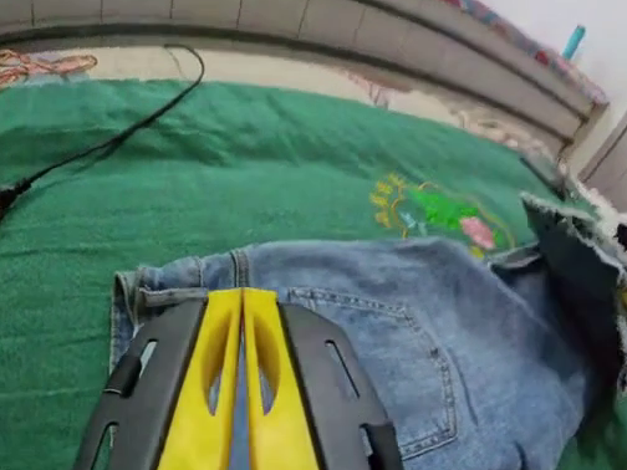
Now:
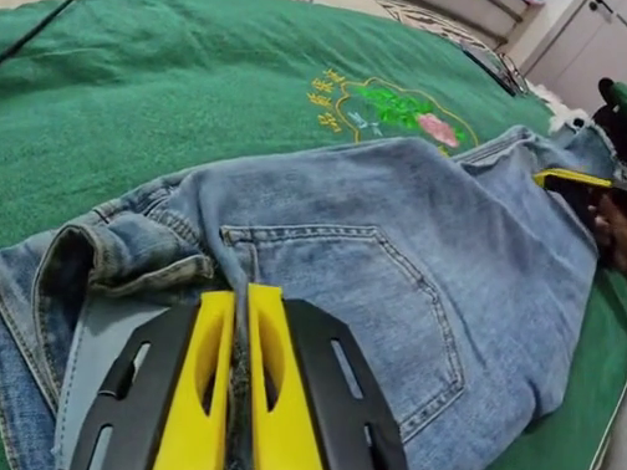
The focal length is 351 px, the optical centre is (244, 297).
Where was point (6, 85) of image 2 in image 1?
[139, 149]
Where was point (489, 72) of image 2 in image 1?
[541, 178]
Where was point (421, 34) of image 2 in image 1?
[480, 141]
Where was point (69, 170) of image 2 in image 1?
[186, 228]
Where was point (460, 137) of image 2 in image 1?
[498, 240]
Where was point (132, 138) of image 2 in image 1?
[234, 213]
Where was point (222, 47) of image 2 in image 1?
[307, 147]
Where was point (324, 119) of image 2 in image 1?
[379, 217]
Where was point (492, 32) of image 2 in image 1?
[559, 133]
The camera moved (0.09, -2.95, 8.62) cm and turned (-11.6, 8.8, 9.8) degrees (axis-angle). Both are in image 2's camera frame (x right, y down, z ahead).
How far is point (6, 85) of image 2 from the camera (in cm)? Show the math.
Match in image 1: (139, 149)
Lens distortion: too large to triangulate
Estimated depth ≈ 25.2 cm
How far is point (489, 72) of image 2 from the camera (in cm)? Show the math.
Match in image 1: (541, 178)
Lens distortion: too large to triangulate
Estimated depth ≈ 63.6 cm
